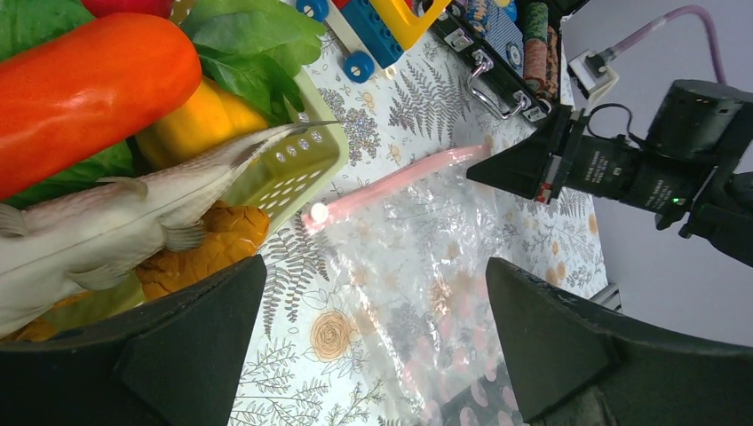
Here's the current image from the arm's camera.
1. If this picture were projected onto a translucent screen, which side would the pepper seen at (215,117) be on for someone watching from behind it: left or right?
right
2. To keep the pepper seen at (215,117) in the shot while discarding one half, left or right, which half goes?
right
